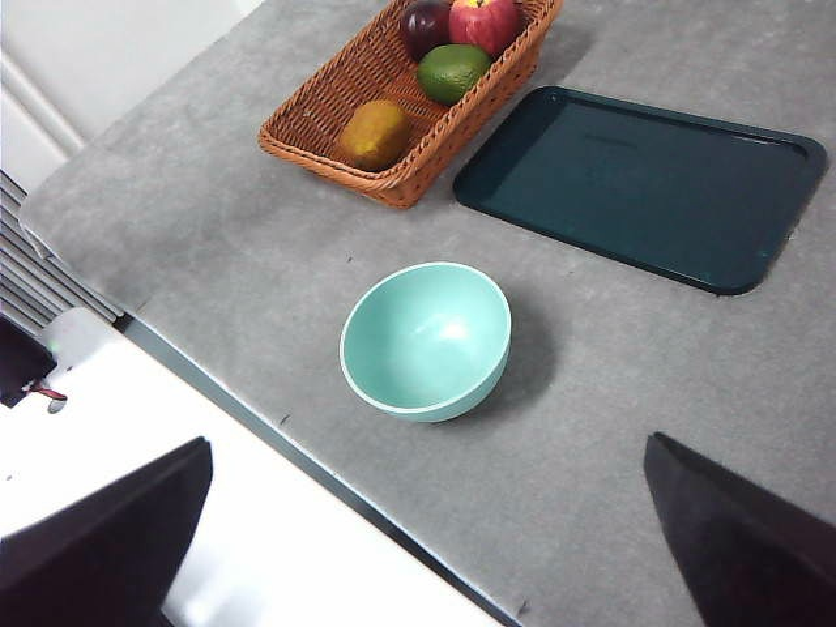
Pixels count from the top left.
Prompt: what depth is the bowl at (425, 340) at
Answer in inches. Round it. Return JSON.
Response: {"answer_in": 18}

Prompt: Please tell me how long the dark teal plate at (692, 199) is. Answer in inches. Round it. Return JSON.
Response: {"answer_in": 10}

Prompt: Which of the dark teal plate at (692, 199) and the green fruit at (451, 68) is at the front, depth-wise? Return JSON.
Response: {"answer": "dark teal plate"}

Prompt: If I'm looking through this camera, how far away is the dark purple fruit at (425, 20)? Answer in inches. Round it. Return JSON.
Response: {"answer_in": 23}

Prompt: What distance is the red apple at (489, 25) from the camera at? Answer in inches. Round it. Return JSON.
Response: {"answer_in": 22}

